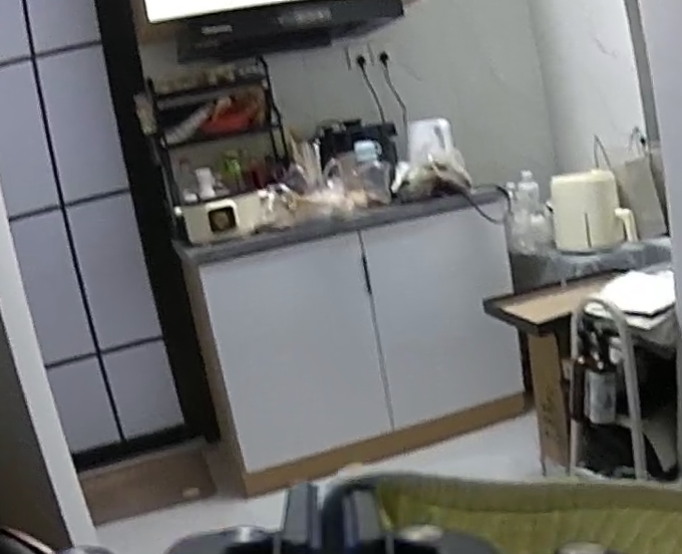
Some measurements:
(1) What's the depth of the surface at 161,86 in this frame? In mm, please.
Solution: About 2433 millimetres.
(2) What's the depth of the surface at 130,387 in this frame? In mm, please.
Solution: About 2615 millimetres.
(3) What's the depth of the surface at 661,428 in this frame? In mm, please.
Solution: About 1462 millimetres.
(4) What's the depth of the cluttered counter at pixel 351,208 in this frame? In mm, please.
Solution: About 2254 millimetres.
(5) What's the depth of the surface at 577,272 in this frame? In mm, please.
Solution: About 2261 millimetres.
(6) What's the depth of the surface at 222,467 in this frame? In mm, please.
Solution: About 2496 millimetres.
